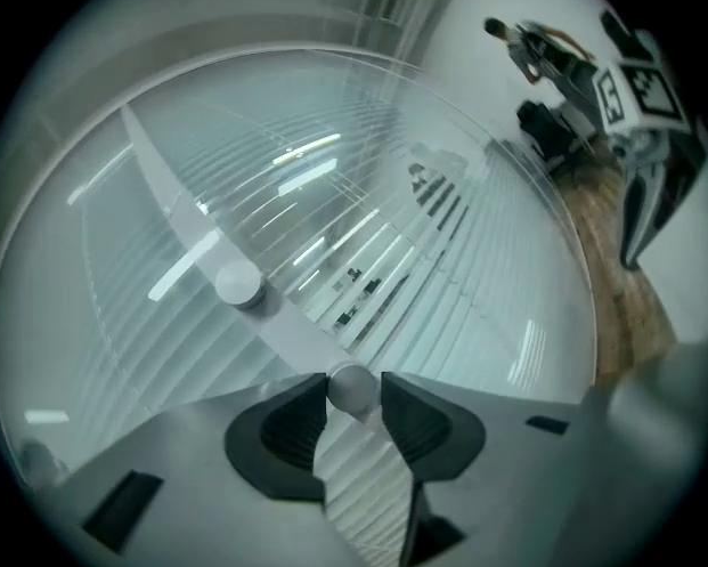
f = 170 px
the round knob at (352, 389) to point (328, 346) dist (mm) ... 34
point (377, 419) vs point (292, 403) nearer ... point (292, 403)
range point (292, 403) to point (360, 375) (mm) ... 52
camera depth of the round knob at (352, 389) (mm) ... 103
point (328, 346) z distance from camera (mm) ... 117
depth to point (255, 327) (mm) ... 111
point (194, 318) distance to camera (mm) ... 118
